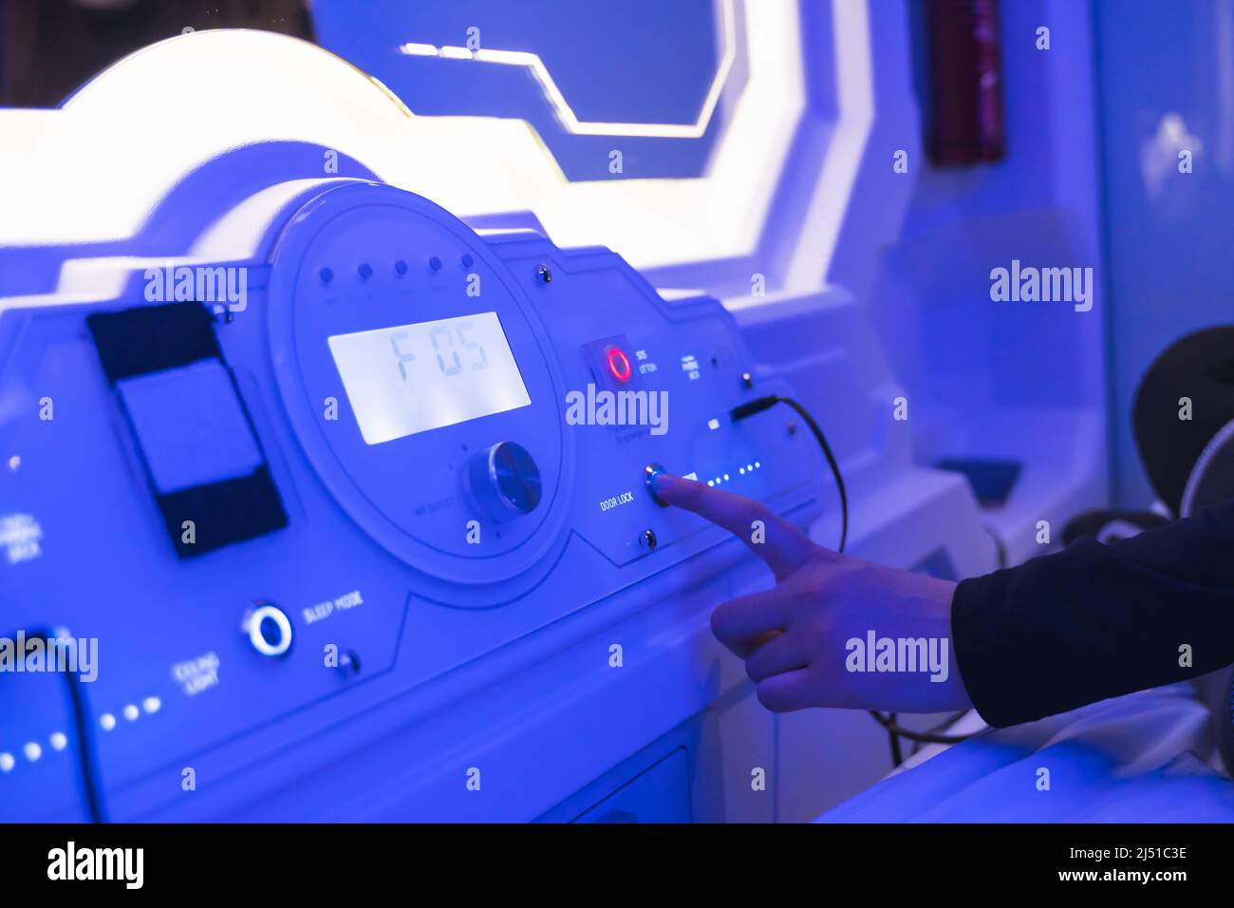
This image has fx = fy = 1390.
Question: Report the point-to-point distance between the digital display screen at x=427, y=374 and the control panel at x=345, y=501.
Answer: 95 millimetres or so.

